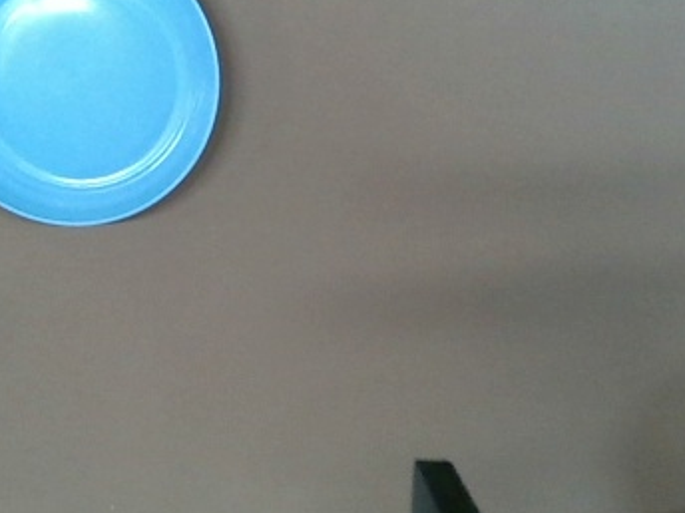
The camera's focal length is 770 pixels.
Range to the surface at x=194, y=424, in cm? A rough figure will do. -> 59 cm.
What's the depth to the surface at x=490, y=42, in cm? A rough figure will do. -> 53 cm.
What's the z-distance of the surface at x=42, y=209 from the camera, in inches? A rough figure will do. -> 20 in.
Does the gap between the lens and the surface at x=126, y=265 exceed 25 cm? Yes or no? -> Yes.
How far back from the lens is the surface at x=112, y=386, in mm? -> 574 mm.
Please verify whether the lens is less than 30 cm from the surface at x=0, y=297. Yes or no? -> No.
